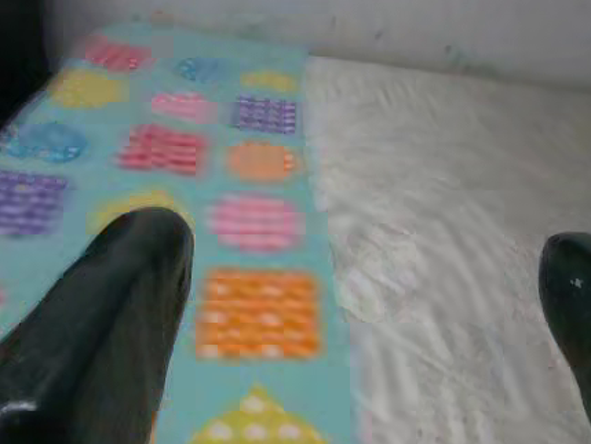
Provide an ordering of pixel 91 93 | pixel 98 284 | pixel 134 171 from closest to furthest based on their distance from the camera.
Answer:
1. pixel 98 284
2. pixel 134 171
3. pixel 91 93

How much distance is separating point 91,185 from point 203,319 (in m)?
0.30

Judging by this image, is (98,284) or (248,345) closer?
(98,284)

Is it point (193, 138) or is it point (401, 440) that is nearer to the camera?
point (401, 440)

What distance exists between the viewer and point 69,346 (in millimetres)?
63

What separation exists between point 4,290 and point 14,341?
624 millimetres

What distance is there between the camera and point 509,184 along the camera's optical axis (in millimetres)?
952

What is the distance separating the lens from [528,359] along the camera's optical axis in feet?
2.02

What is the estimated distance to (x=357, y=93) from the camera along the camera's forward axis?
1208 mm

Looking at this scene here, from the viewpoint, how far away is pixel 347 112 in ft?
3.67

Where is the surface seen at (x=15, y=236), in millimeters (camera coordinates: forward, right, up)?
(692, -333, -17)

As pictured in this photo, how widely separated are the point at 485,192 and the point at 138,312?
91.0cm

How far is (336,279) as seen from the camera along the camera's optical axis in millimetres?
699

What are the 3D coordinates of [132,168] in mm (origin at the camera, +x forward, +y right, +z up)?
(840, -238, 78)

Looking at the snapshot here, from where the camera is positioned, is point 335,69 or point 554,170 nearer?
point 554,170

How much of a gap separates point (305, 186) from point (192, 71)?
44.1cm

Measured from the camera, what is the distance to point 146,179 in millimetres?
823

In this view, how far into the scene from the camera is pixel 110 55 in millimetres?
1139

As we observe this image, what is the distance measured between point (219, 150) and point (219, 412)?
19.31 inches

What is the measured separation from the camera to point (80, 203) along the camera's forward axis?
75.9 centimetres

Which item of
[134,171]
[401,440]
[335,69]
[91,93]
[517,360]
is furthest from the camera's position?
[335,69]

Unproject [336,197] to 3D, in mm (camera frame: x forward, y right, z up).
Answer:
(850, 63, 36)

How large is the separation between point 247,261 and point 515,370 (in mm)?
338
